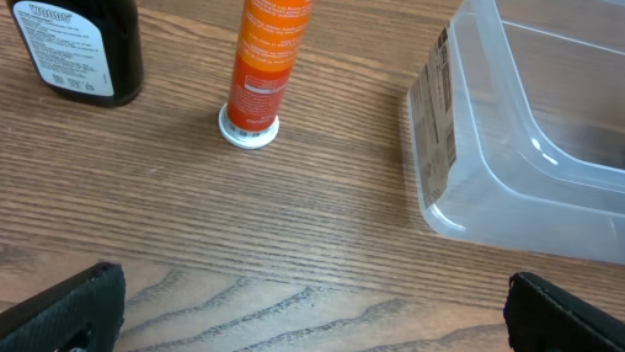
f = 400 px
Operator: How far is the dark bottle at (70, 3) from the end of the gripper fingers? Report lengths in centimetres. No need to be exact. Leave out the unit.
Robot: 15
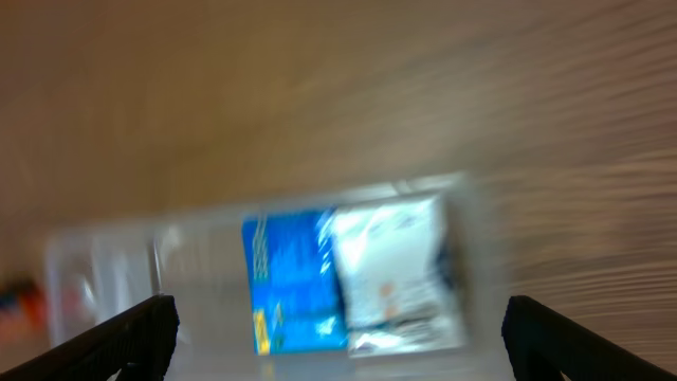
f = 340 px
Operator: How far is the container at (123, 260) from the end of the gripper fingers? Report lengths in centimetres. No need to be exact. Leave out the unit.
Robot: 35
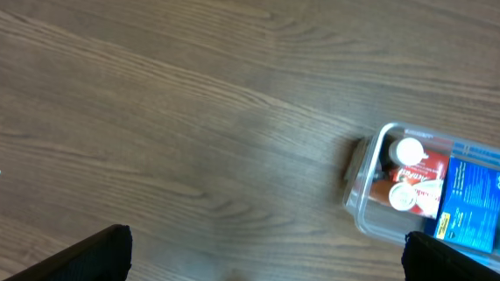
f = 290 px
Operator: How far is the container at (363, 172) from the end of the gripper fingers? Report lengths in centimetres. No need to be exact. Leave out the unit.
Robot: 28
